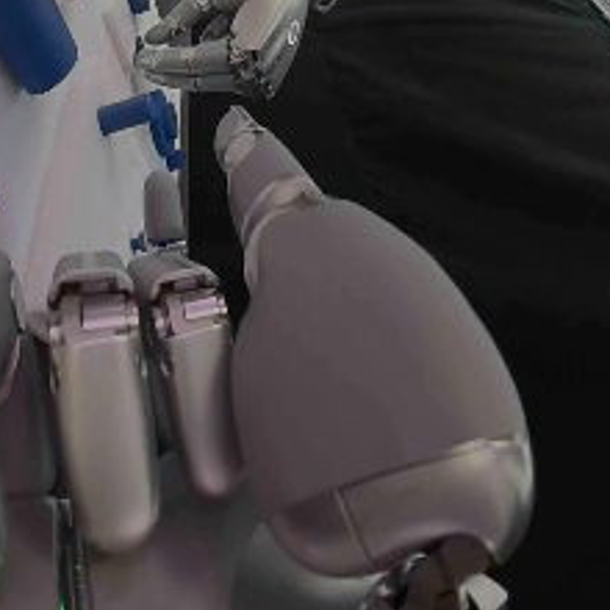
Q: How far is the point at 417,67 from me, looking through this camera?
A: Estimated at 88.8 cm.
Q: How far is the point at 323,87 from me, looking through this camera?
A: Estimated at 85.6 cm.
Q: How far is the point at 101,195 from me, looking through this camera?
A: Estimated at 19.9 cm.
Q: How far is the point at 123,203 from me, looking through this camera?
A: Estimated at 23.4 cm.
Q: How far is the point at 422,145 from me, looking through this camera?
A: Estimated at 81.0 cm.
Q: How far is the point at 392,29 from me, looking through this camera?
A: Estimated at 93.4 cm.
